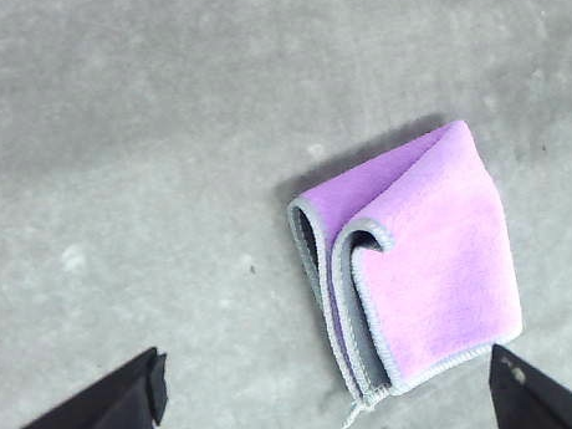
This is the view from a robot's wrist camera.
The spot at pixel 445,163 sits 30 centimeters from the camera.
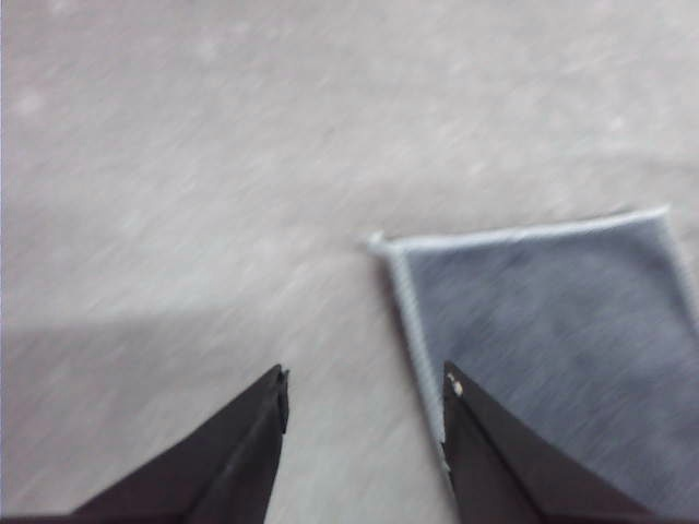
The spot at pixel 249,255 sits 27 centimeters from the camera.
